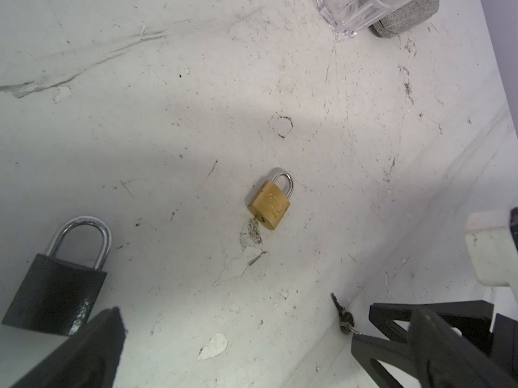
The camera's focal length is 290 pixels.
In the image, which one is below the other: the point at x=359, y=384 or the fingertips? the point at x=359, y=384
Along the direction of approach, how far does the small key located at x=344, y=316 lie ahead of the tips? around 3.8 inches
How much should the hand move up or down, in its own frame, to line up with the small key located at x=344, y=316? 4.8 inches down
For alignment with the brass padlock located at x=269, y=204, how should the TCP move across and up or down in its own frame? 0.1 inches right / 1.2 inches down
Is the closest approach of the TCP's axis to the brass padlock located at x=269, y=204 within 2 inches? yes
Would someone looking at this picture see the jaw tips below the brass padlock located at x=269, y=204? yes
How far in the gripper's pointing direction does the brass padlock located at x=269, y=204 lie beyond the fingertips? around 4.4 inches
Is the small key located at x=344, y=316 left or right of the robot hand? right
